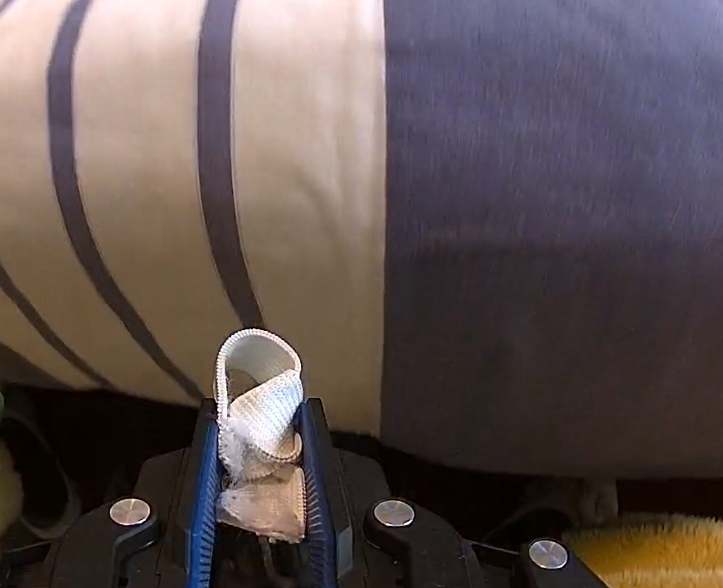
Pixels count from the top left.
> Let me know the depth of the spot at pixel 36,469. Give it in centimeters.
44.9 cm
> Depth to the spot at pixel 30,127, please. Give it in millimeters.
135 mm
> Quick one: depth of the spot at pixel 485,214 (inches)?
5.3 in
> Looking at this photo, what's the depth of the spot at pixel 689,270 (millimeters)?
135 mm
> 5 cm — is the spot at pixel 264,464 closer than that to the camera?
no
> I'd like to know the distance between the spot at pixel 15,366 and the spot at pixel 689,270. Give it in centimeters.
32.8 cm
